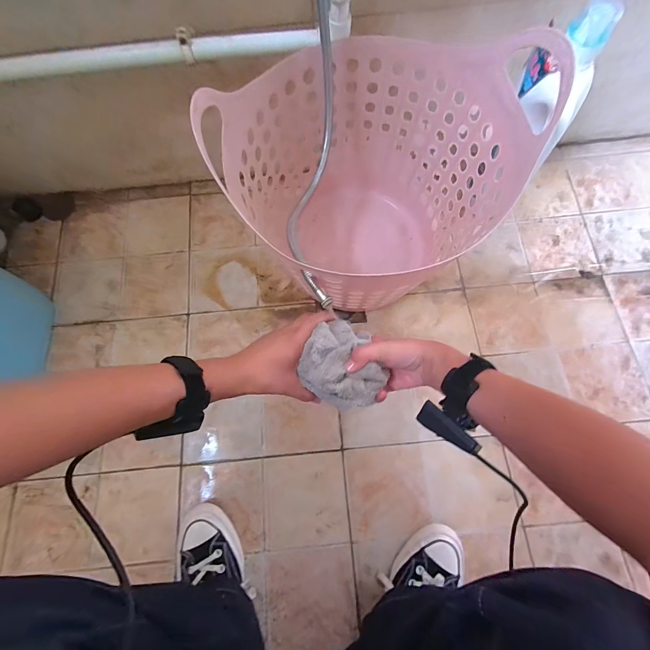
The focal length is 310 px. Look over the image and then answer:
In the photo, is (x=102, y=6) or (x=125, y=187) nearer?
(x=102, y=6)

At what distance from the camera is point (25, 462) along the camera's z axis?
21.3cm

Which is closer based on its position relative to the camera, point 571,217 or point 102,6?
point 102,6

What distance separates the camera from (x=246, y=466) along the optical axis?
22.74 inches

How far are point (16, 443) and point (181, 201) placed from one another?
65.7 centimetres

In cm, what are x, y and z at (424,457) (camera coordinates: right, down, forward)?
(18.4, 24.6, 57.8)

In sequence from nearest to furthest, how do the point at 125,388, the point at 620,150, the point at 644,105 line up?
1. the point at 125,388
2. the point at 644,105
3. the point at 620,150

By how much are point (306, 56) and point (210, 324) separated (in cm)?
49.8

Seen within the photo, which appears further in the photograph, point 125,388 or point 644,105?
point 644,105

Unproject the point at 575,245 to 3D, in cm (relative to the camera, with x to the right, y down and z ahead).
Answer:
(55.8, -17.7, 69.3)

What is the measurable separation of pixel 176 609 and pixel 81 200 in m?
0.831

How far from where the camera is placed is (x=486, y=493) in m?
0.550

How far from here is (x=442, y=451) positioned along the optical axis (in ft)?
1.889

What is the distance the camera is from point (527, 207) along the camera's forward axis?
0.716m

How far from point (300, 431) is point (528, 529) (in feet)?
1.405

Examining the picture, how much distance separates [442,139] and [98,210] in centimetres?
77.0

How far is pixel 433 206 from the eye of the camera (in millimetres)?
633

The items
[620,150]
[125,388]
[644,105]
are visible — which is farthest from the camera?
[620,150]

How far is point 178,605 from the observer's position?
0.330 m

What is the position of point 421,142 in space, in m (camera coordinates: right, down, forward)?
(0.178, -0.338, 0.575)

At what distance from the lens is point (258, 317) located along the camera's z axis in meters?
0.671

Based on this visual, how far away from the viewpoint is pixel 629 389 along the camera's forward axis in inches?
23.71

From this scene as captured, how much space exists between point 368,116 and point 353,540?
754 millimetres
